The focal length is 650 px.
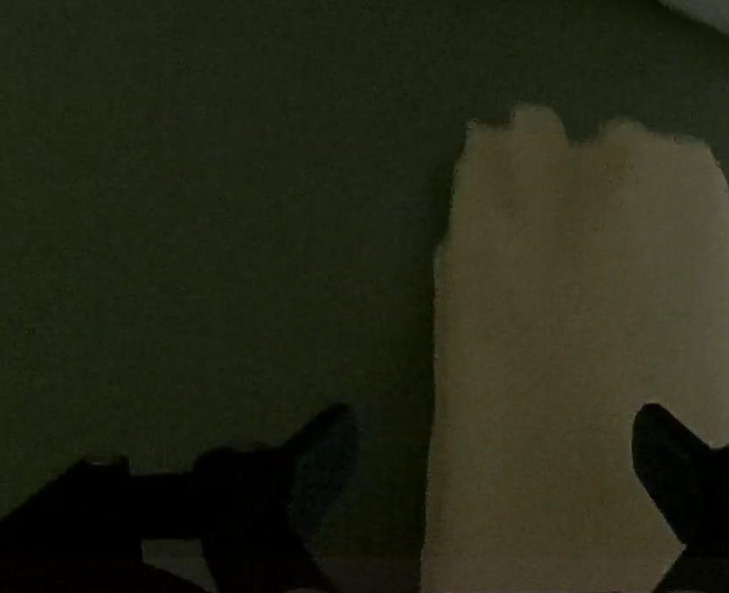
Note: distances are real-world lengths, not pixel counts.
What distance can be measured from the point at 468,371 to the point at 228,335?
77 millimetres

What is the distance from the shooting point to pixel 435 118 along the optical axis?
0.257 m

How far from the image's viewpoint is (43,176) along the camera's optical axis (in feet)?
0.670

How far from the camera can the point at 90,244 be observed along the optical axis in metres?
0.202

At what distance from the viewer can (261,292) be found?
0.697 feet

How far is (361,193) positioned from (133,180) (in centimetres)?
8.3

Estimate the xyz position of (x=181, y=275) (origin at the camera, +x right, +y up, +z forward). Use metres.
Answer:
(-0.060, 0.006, 0.207)

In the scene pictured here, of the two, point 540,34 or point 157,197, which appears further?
point 540,34

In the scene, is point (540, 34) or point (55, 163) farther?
point (540, 34)

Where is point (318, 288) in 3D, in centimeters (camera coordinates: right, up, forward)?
(-1.6, 0.3, 21.8)

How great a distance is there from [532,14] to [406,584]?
0.874 feet

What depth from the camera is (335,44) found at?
10.12 inches

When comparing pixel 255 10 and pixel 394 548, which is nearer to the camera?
pixel 394 548

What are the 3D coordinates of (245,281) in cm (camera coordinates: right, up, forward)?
(-4.0, 0.5, 21.3)

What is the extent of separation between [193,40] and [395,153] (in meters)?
0.094

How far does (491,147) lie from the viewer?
0.243 meters

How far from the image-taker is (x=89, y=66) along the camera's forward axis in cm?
22.2

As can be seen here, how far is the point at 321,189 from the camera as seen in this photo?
9.11 inches

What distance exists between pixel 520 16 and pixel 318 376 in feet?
0.679

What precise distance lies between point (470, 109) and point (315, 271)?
102mm

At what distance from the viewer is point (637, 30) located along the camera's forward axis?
316 millimetres
